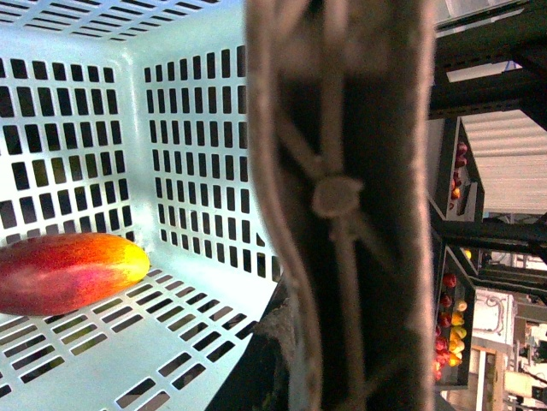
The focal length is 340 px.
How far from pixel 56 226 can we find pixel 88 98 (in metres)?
0.11

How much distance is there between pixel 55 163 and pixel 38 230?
5.4 centimetres

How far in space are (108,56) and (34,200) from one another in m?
0.13

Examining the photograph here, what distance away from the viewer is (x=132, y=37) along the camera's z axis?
0.27 metres

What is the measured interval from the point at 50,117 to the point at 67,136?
0.060 feet

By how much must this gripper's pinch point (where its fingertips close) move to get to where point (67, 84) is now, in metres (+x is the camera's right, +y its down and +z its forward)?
(-0.165, -0.116, 0.154)

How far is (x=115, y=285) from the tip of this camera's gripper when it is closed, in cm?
20.0

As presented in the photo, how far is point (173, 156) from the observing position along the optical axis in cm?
29.0

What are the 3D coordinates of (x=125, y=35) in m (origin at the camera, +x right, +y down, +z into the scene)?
(-0.114, -0.135, 0.261)

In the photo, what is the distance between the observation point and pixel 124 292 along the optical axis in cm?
28.7

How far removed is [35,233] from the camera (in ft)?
0.85

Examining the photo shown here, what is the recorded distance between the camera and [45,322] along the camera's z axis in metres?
0.26

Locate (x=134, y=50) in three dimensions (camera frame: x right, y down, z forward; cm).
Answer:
(-11.5, -13.2, 28.0)

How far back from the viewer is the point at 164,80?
274mm

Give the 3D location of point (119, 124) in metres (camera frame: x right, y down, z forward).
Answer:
(-0.135, -0.075, 0.297)

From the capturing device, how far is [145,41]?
10.58 inches

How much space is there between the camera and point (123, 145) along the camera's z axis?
11.85 inches

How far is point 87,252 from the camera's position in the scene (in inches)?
9.77

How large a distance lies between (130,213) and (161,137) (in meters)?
0.08

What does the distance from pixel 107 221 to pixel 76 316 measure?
8.3 centimetres
